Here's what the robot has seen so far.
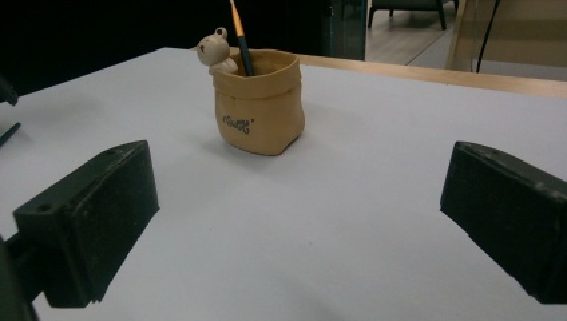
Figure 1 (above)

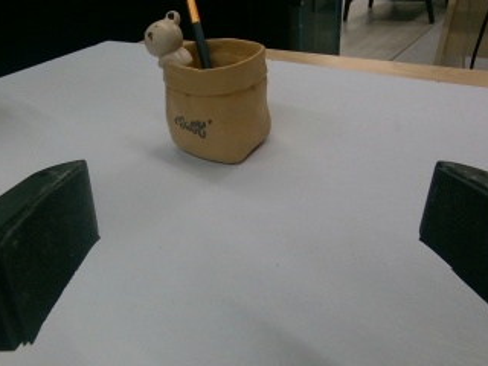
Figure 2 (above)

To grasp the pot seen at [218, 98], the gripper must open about 7.6cm.
